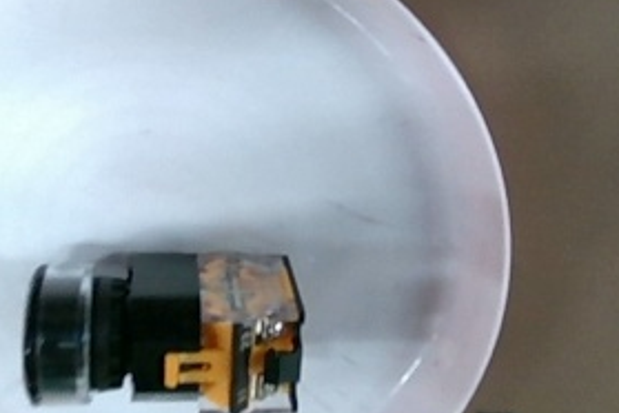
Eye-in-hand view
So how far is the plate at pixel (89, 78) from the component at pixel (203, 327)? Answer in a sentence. The direct distance between the plate at pixel (89, 78) and the component at pixel (203, 327) works out to 7 cm.
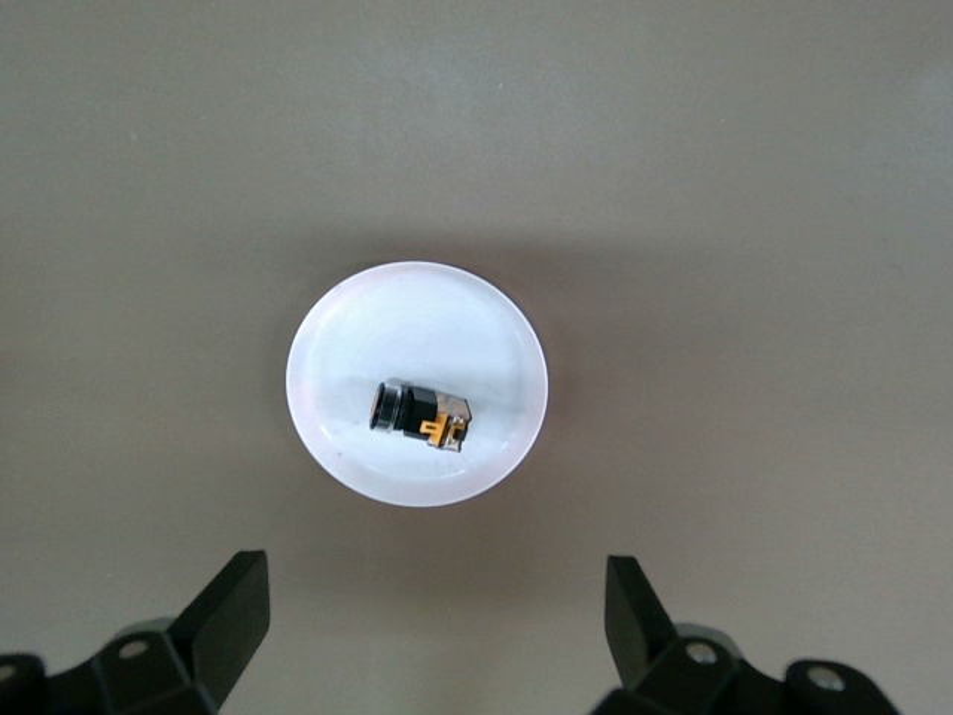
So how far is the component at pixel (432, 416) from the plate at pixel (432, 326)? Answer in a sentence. The direct distance between the component at pixel (432, 416) and the plate at pixel (432, 326) works out to 6 cm.
